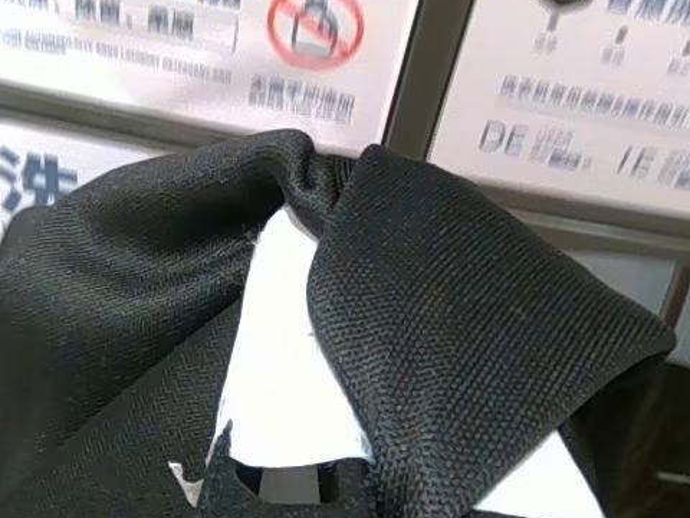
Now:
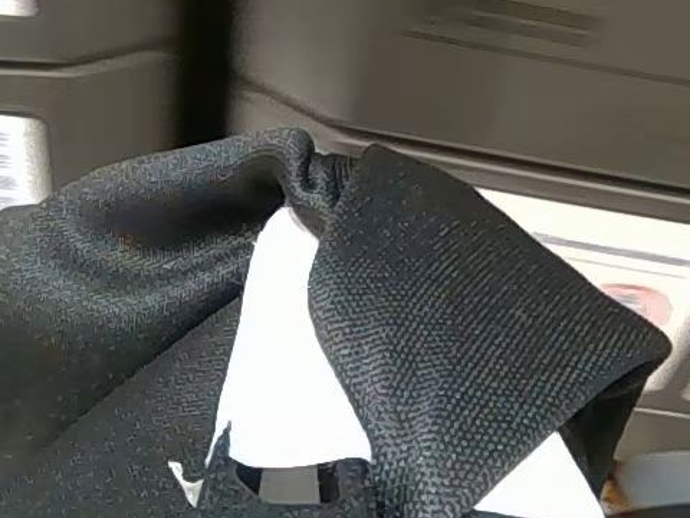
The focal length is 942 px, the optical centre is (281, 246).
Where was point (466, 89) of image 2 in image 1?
out of view
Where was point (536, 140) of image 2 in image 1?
out of view
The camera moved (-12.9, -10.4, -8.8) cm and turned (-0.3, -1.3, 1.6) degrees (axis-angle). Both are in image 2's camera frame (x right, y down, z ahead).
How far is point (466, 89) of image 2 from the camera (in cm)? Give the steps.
Match in image 1: out of view, so can't triangulate
Estimated depth: about 34.0 cm
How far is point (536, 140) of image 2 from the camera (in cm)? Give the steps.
Match in image 1: out of view, so can't triangulate
Estimated depth: about 35.0 cm
